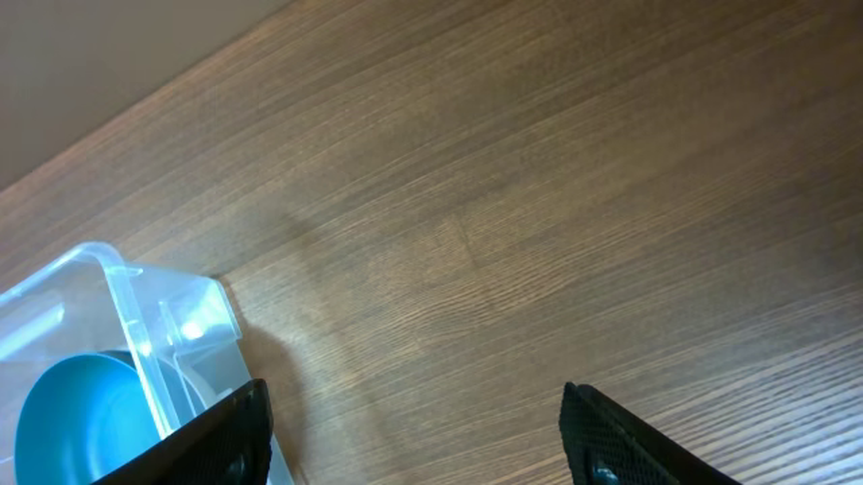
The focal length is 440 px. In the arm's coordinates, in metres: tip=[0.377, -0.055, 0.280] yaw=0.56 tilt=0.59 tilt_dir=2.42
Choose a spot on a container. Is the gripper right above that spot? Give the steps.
Container: at (100, 303)
Going straight down, the gripper lands at: (491, 324)
Offset right in the picture: about -0.339 m
Offset up in the picture: about 0.015 m
Picture right, in the arm's axes = (cos(yaw), sin(yaw)) = (cos(0.56), sin(0.56)) = (0.847, 0.531)
Picture up, in the arm's axes = (-sin(yaw), cos(yaw)) = (-0.531, 0.847)
Move = offset right * picture right + offset up * picture up = -0.339 * (0.847, 0.531) + 0.015 * (-0.531, 0.847) = (-0.295, -0.167) m
New position = tip + move = (0.377, -0.055) + (-0.295, -0.167) = (0.082, -0.222) m
Distance to move = sqrt((-0.295)^2 + (-0.167)^2) = 0.339 m
Lined up (within 0.02 m)? 0.339 >= 0.02, so no
